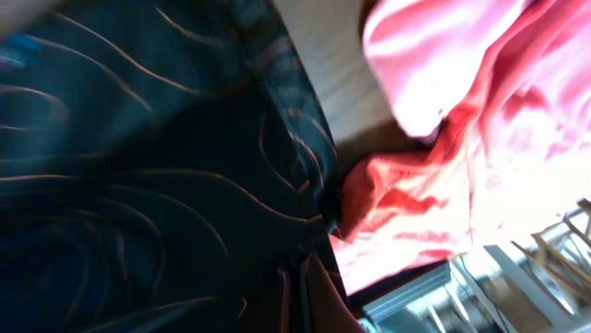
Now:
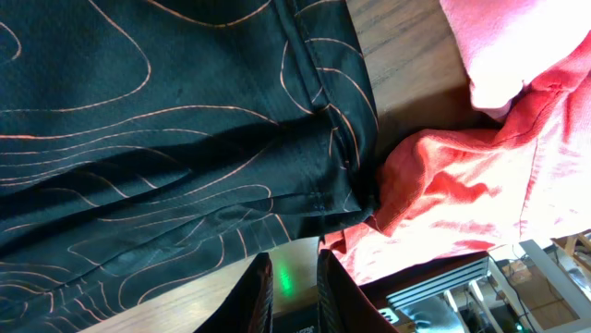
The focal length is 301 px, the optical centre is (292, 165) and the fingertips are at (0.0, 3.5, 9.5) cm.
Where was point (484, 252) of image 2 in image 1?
[444, 259]
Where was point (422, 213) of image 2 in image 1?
[382, 225]
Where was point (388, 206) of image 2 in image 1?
[348, 219]
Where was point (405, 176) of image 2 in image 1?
[359, 193]
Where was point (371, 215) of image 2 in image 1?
[336, 228]
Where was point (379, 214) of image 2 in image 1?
[341, 225]
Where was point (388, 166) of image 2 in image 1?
[346, 186]
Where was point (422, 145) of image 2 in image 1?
[372, 168]
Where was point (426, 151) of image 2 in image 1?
[376, 172]
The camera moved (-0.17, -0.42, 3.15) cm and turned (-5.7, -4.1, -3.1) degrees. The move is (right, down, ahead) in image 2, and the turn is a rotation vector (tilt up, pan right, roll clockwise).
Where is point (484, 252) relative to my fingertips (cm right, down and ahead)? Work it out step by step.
Match in image 1: (444, 259)
Lens distortion: small
Corrected for the turn = (444, 259) rotated by (5.7, 4.1, 3.1) degrees = (463, 239)
Parallax in x = 463 - 484 = -21 px
Pixels from centre = 463 - 292 = 171 px
Depth = (focal length × move right - pixels from centre × move ahead) / parallax = (301 × (-0.17) - 171 × 3.15) / (-21) = (-51.17 - 538.65) / (-21) = -589.82 / (-21) = 28.1 cm
Right of the camera ≈ 18.1 cm
Down from the camera ≈ 8.2 cm
From the fingertips = (right, down, depth) - fingertips = (18.1, 8.2, 28.1) - (0.0, 3.5, 9.5) = (18.1, 4.7, 18.6) cm
Between the fingers? no
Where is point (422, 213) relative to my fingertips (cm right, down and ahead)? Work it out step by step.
Match in image 1: (382, 225)
Lens distortion: small
Corrected for the turn = (382, 225) rotated by (5.7, 4.1, 3.1) degrees = (402, 201)
Parallax in x = 402 - 422 = -20 px
Pixels from centre = 402 - 292 = 110 px
Depth = (focal length × move right - pixels from centre × move ahead) / parallax = (301 × (-0.17) - 110 × 3.15) / (-20) = (-51.17 - 346.5) / (-20) = -397.67 / (-20) = 19.9 cm
Right of the camera = (x - centre x) × depth / focal length = (422 - 292) × 19.9 / 301 = 8.6 cm
Down from the camera = (y - centre y) × depth / focal length = (213 - 165) × 19.9 / 301 = 3.2 cm
From the fingertips = (right, down, depth) - fingertips = (8.6, 3.2, 19.9) - (0.0, 3.5, 9.5) = (8.6, -0.3, 10.4) cm
Between the fingers? no
